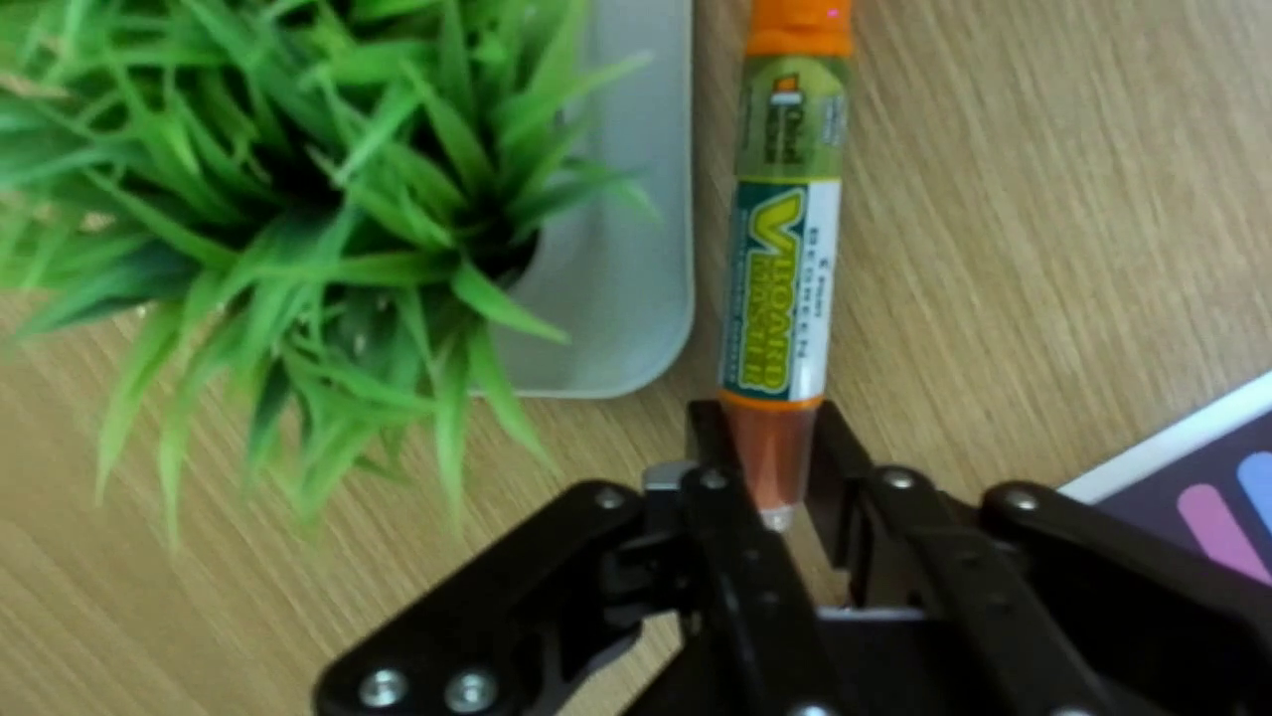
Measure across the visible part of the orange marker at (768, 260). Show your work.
Physical size ≈ 2.0 cm
Opposite edges: (730, 258), (832, 266)
Size in pixels = sqrt((832 - 730)^2 + (266 - 258)^2) = 102 px
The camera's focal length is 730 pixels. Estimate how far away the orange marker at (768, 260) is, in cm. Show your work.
Depth = focal length * physical size / size in pixels = 730 * 2.0 / 102 = 14.3 cm
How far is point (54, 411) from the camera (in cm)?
19.6
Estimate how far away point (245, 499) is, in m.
0.197
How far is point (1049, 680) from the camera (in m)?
0.074
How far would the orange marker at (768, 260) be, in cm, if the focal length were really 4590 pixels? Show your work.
Depth = focal length * physical size / size in pixels = 4590 * 2.0 / 102 = 90.0 cm
